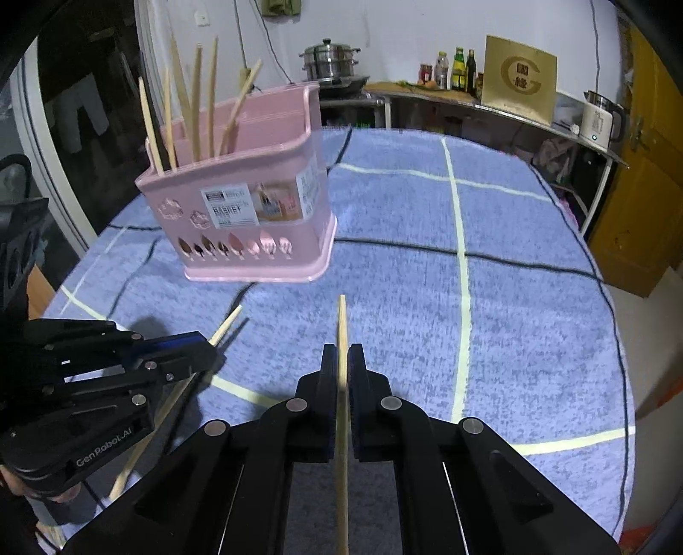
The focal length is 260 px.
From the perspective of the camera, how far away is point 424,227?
239mm

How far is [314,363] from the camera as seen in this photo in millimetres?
161

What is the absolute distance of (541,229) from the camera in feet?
0.735

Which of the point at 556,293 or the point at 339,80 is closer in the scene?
the point at 556,293

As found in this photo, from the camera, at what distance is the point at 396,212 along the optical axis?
258 millimetres

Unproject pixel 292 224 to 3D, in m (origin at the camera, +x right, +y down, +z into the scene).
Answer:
(-0.032, -0.042, 0.174)

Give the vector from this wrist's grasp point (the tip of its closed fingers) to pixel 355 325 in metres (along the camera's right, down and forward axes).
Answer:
(0.010, -0.010, 0.046)

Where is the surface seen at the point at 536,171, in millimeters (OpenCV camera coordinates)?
(344, -202, 331)

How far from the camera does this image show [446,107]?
3.287 ft

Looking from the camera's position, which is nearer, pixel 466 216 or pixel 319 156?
pixel 319 156

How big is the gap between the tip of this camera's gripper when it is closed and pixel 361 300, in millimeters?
67

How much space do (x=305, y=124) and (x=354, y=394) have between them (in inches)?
6.72

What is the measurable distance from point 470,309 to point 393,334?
2.40 inches

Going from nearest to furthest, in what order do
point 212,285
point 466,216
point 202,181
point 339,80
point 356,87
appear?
point 202,181 < point 212,285 < point 466,216 < point 339,80 < point 356,87

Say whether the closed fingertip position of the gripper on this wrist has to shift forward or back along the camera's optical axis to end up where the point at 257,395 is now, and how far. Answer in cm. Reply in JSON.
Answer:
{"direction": "forward", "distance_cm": 2.0}

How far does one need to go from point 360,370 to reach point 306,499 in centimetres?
8.6

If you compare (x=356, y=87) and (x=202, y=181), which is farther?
(x=356, y=87)

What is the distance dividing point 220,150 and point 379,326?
6.94 inches

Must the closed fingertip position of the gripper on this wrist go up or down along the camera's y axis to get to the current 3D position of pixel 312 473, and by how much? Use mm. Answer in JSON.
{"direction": "down", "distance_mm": 65}

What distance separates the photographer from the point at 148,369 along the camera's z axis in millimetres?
102

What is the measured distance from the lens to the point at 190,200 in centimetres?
16.2

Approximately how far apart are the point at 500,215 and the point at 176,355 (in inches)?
12.55

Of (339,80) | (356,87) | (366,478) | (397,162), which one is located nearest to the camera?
(366,478)

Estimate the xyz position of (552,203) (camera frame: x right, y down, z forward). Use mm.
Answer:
(298, -117, 264)

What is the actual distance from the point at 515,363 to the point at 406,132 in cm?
42.7

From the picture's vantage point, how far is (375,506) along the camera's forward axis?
10.0 centimetres

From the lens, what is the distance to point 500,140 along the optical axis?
3.328 ft
